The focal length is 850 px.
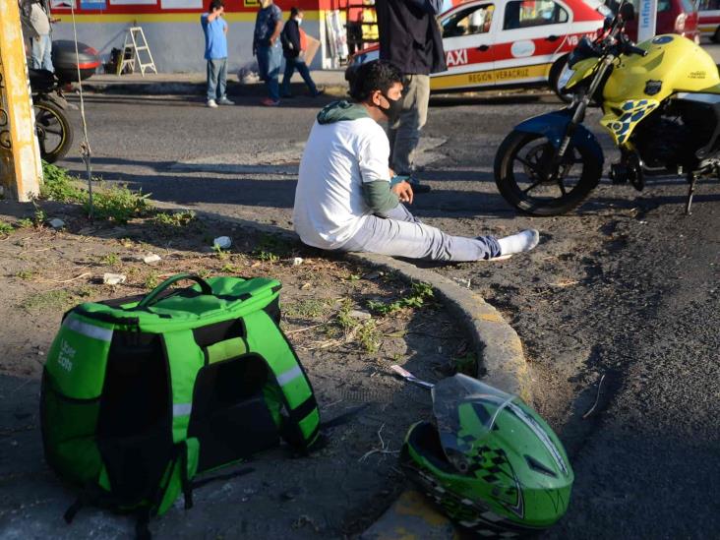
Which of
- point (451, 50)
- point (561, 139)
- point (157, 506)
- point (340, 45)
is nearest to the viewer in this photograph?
point (157, 506)

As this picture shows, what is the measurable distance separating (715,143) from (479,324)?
9.67 feet

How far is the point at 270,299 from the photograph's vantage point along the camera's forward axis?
3188mm

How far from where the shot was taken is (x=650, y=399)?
12.1ft

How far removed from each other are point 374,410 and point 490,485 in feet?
3.20

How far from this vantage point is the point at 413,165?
7.53 metres

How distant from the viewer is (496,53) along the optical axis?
13023 millimetres

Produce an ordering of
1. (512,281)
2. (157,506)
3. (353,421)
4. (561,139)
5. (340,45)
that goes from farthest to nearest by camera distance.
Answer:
(340,45), (561,139), (512,281), (353,421), (157,506)

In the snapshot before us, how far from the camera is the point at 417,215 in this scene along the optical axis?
6836 mm

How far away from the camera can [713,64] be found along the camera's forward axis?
6.14 meters

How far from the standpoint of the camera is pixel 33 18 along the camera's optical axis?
34.8ft

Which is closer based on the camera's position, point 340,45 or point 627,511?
point 627,511

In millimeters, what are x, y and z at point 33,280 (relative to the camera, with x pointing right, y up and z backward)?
(-1916, -64, -5016)

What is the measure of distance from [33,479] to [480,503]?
1.58m

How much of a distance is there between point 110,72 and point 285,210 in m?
14.3

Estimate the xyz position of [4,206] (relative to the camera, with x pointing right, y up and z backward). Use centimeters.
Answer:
(-277, 50, -665)

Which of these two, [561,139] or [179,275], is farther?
[561,139]

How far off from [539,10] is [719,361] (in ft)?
32.5

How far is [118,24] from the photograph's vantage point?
2008 centimetres

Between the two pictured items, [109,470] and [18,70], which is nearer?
[109,470]

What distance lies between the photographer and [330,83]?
16672 mm

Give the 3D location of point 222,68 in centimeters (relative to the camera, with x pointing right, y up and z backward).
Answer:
(-236, 346, -1466)

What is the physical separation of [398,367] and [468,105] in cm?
995
